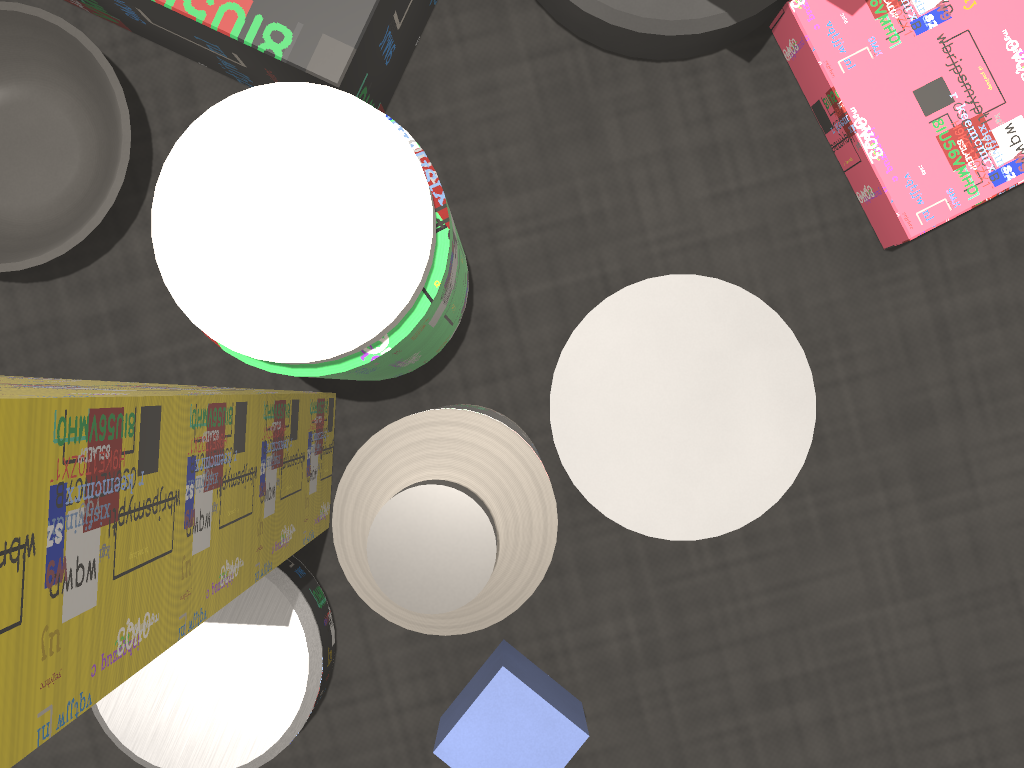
The 3D distance between the bottle at (446, 520) and point (471, 270) comes to 0.18 metres.
The camera sees the jar at (309, 236) at a depth of 0.25 metres.
The distance between the camera and the coaster at (682, 407) comes out to 0.39 metres.
